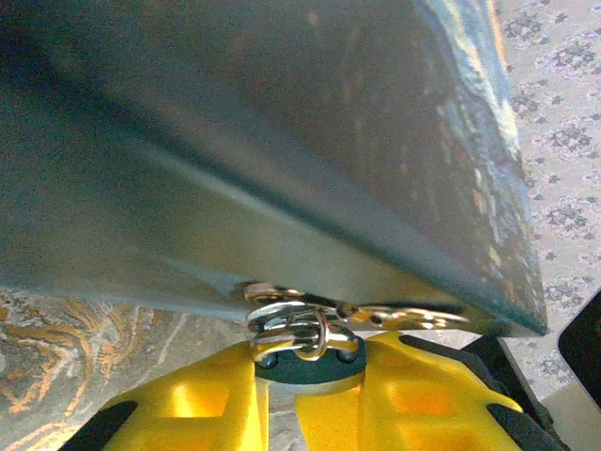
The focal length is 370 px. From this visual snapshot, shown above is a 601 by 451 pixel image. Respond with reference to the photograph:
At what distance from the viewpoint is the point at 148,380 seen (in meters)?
0.123

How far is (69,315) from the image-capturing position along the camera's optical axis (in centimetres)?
10.3

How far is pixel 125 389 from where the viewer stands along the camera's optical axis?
11.7 cm

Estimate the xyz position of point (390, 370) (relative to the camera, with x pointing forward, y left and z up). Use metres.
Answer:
(0.075, -0.019, -0.030)

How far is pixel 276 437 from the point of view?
180 mm

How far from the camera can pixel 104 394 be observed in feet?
0.366

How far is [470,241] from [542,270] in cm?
55.8

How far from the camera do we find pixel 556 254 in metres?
0.518

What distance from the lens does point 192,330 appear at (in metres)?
0.137

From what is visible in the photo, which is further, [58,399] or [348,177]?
[58,399]

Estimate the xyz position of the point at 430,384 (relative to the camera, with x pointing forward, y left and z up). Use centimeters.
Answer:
(7.0, -2.5, -3.0)

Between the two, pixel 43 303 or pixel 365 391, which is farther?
pixel 43 303

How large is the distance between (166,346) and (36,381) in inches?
1.54

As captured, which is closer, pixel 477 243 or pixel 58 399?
pixel 477 243

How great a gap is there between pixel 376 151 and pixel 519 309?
0.206 feet

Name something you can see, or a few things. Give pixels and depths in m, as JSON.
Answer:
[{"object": "padlock", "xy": [308, 370], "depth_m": 0.078}, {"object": "painted box", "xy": [282, 141], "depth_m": 0.041}]

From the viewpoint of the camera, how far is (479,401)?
6.2cm

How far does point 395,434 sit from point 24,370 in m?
0.095
